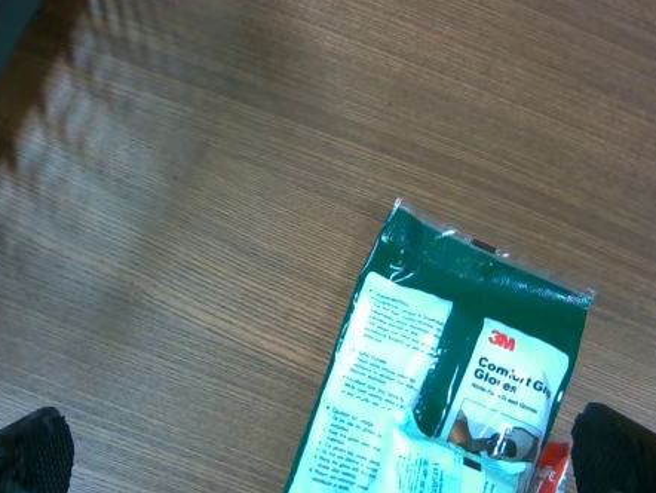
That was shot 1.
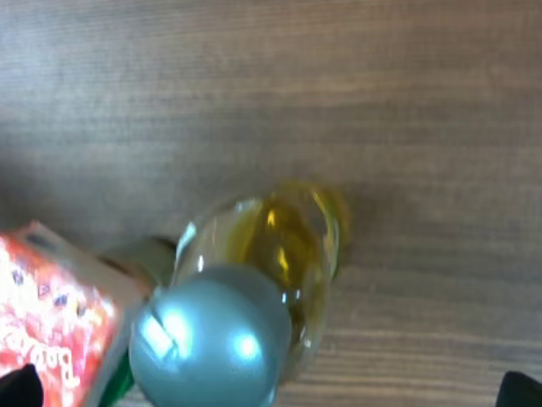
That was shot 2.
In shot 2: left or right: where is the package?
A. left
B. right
A. left
